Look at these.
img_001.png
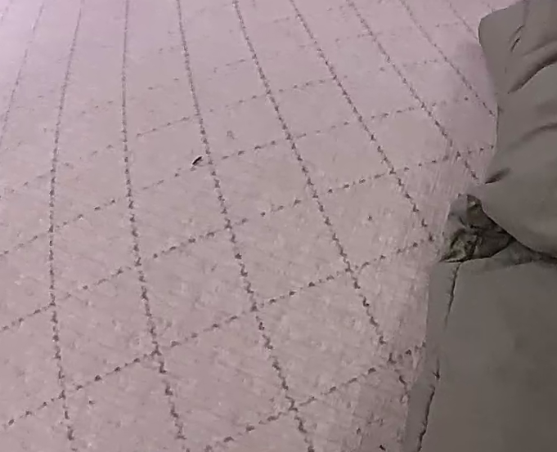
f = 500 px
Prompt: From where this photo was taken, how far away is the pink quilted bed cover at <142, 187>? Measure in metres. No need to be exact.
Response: 0.20

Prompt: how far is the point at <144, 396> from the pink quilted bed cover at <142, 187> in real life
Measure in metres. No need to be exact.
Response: 0.09

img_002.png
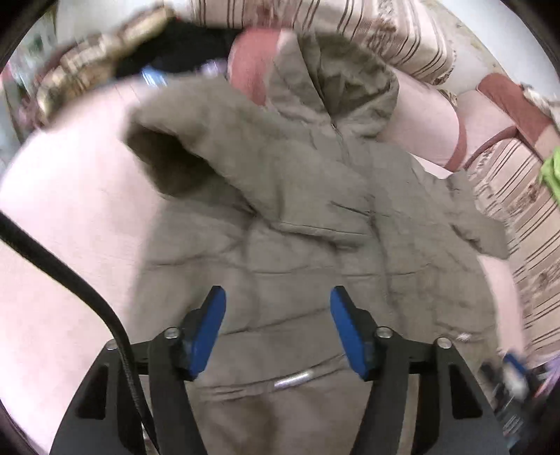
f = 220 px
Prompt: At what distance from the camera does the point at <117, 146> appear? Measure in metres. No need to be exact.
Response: 0.27

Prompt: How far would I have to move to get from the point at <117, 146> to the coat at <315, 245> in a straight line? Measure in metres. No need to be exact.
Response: 0.36

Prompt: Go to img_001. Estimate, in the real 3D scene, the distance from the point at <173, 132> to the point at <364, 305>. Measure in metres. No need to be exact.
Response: 0.12

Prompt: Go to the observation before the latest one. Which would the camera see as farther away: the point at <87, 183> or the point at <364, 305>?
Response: point at <87, 183>

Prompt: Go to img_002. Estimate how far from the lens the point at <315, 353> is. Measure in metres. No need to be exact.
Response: 0.15

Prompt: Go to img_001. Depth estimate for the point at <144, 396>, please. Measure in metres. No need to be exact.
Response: 0.15

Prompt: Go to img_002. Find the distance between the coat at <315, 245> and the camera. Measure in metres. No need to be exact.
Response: 0.22

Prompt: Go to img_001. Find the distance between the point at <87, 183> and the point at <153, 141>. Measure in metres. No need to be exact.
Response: 0.03

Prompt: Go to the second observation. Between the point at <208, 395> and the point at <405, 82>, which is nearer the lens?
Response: point at <208, 395>

